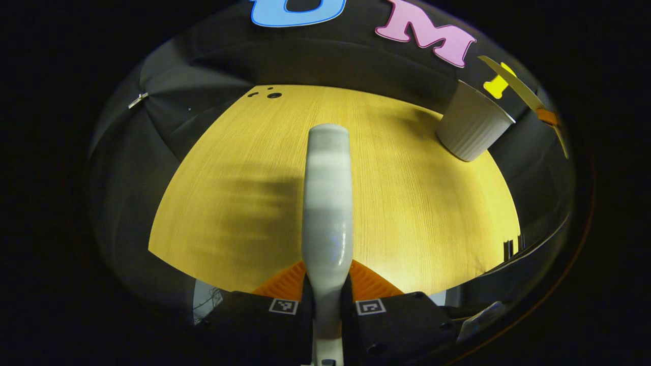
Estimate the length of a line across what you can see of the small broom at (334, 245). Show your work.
Physical size ≈ 3.6 cm
Edge pixels: (301, 245), (353, 245)
Size in the image = 353 - 301 = 52 px
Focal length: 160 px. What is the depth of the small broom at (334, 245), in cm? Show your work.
Depth = focal length · physical size / size in the image = 160 · 3.6 / 52 = 11.1 cm
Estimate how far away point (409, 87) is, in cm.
46.5
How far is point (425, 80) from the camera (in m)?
0.39
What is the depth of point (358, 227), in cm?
26.1
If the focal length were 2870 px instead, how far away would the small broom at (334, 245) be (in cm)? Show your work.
Depth = focal length · physical size / size in the image = 2870 · 3.6 / 52 = 198.7 cm
